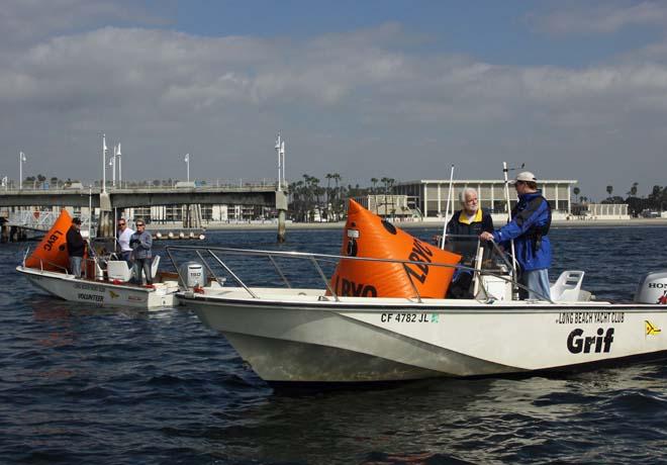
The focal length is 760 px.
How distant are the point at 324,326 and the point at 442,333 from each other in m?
1.48

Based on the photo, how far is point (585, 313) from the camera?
33.1 ft

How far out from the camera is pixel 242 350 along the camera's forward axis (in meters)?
9.53

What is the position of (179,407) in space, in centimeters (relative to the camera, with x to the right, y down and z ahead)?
(-191, 217, 943)

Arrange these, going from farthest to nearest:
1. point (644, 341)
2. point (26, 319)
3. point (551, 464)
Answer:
point (26, 319)
point (644, 341)
point (551, 464)

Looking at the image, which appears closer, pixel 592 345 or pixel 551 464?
pixel 551 464

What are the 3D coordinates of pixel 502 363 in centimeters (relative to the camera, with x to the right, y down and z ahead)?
(219, 169, 985)

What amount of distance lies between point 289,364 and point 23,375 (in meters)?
4.40

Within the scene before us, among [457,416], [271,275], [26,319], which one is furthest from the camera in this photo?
[271,275]

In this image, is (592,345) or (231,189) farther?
(231,189)

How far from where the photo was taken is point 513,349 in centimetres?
980

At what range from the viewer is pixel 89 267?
20484mm

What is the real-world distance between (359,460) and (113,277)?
1364 cm

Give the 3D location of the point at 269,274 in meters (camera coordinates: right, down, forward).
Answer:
(-2.58, 1.69, 30.67)

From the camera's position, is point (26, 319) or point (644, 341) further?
point (26, 319)

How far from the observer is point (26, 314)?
60.1 ft

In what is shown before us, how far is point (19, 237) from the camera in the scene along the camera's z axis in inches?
3127

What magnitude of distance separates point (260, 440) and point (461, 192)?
454 centimetres

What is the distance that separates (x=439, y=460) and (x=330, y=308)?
2.27m

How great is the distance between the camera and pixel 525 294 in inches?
416

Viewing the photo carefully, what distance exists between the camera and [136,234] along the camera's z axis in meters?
18.4

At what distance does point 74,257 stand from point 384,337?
13809 millimetres

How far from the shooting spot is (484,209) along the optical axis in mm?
11102
